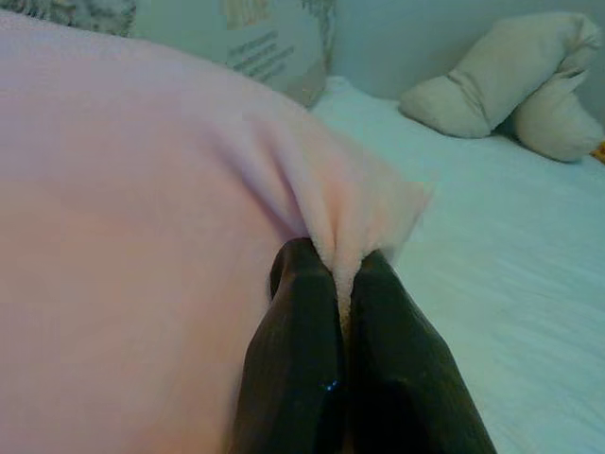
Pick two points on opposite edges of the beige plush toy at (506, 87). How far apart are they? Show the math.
True size: about 35.7 cm
Opposite edges: (412, 87), (578, 87)
Size in pixels = 578 - 412 = 166 px
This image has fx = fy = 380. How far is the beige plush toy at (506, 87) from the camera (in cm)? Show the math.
Depth = focal length * true size / size in pixels = 380 * 35.7 / 166 = 81.7 cm
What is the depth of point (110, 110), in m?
0.118
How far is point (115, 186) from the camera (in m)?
0.107
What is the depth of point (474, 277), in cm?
47.2
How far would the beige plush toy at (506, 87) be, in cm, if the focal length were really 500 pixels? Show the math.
Depth = focal length * true size / size in pixels = 500 * 35.7 / 166 = 107.5 cm
